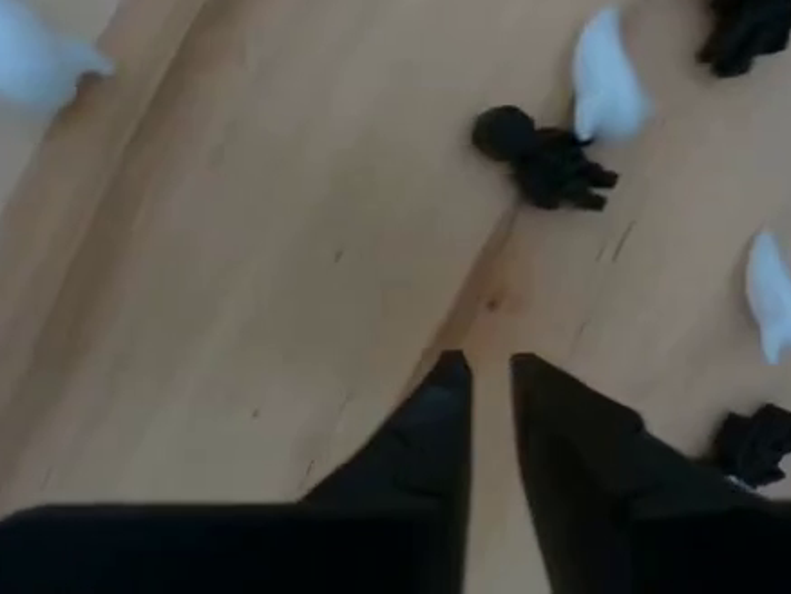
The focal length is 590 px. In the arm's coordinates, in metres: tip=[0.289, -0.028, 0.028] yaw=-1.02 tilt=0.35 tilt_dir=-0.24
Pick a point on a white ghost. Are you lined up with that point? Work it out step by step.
White ghost: at (26, 66)
Going straight down, the gripper lands at: (451, 336)
Error right in the image ≈ -0.085 m
Error up in the image ≈ 0.058 m
Image right, in the arm's axes = (cos(yaw), sin(yaw)) = (cos(-1.02), sin(-1.02)) = (0.523, -0.852)
Image up, in the arm's axes = (-sin(yaw), cos(yaw)) = (0.852, 0.523)
Move = error right * image right + error up * image up = -0.085 * (0.523, -0.852) + 0.058 * (0.852, 0.523) = (0.005, 0.103) m
New position = tip + move = (0.289, -0.028) + (0.005, 0.103) = (0.294, 0.075) m
Distance to move = sqrt(0.005^2 + 0.103^2) = 0.103 m
Lined up (within 0.02 m)? 0.103 >= 0.02, so no
